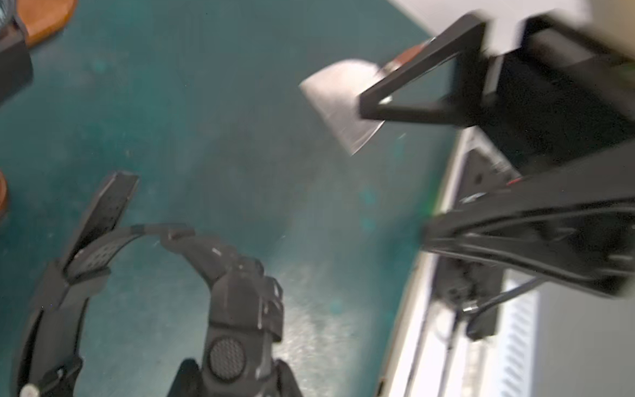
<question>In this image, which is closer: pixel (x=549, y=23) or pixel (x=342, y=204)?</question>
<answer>pixel (x=549, y=23)</answer>
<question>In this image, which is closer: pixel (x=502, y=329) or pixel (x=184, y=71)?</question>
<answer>pixel (x=184, y=71)</answer>
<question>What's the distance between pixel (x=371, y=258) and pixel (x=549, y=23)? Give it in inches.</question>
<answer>8.5 in</answer>
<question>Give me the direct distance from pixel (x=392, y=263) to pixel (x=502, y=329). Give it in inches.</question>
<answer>5.0 in</answer>
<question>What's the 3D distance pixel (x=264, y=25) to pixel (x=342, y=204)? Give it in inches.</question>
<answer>8.1 in</answer>
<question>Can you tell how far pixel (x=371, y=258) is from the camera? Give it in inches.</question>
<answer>14.3 in</answer>
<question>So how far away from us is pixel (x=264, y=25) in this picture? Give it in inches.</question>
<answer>15.7 in</answer>
